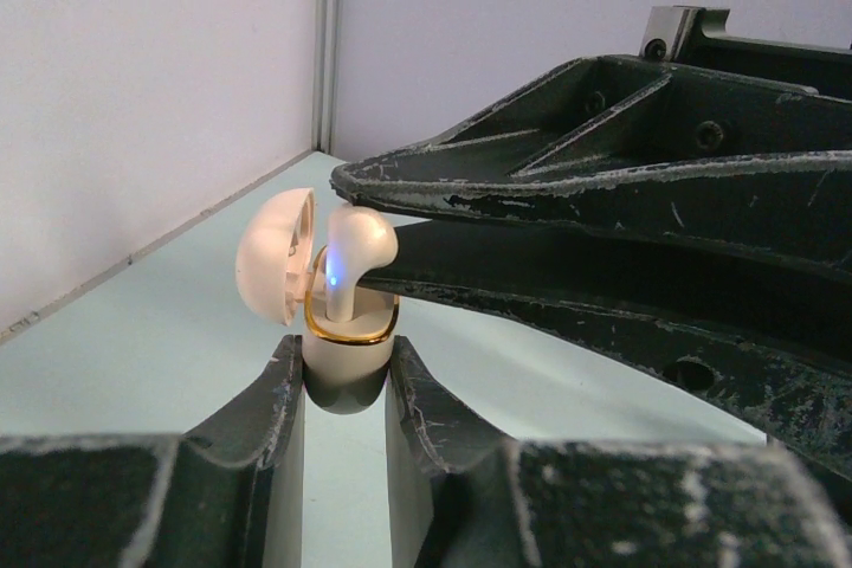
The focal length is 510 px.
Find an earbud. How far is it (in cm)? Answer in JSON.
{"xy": [360, 231], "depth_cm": 10.2}
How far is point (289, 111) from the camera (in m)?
0.82
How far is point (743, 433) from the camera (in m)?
0.52
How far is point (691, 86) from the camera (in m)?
0.11
